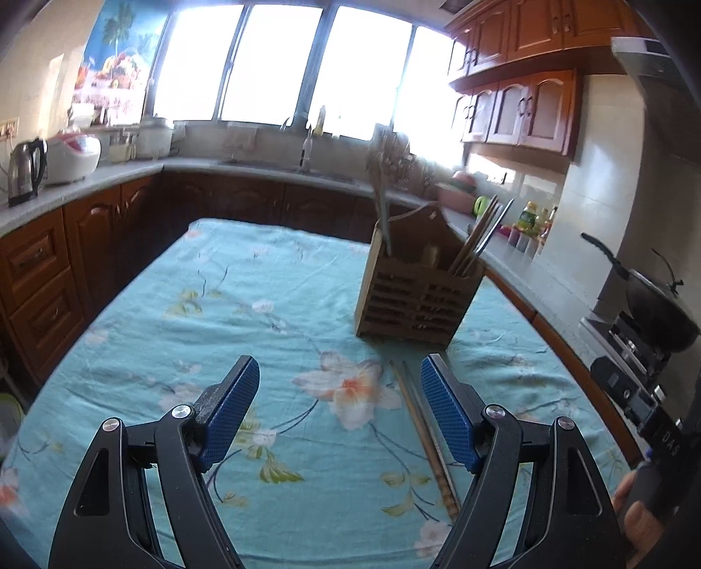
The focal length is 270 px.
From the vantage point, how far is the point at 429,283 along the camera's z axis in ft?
1.041

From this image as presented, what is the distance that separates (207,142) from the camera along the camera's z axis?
1.527 metres

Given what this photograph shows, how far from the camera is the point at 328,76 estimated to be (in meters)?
1.525

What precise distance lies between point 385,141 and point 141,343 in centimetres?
162.6

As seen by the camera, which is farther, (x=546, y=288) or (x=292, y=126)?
(x=292, y=126)

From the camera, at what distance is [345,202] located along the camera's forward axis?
4.226 ft

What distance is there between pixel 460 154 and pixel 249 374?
2.240m

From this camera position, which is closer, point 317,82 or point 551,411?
point 551,411

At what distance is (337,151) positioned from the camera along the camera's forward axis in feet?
5.372

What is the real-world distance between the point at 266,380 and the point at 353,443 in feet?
0.350

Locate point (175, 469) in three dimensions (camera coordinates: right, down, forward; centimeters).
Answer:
(-3.9, 4.4, 4.6)

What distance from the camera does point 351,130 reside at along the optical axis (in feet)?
5.629

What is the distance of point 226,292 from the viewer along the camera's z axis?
1.221 ft

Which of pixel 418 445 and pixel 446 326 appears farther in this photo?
pixel 446 326

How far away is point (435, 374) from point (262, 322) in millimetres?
272

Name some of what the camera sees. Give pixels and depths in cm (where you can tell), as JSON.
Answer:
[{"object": "white rice cooker", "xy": [72, 157]}, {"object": "teal floral tablecloth", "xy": [228, 306], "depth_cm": 34.5}, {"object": "steel kettle", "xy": [24, 172]}, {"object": "black wok", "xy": [657, 306]}]

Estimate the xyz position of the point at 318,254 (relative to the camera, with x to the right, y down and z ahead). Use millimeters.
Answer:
(-39, -68, 560)

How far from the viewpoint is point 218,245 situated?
0.500 metres
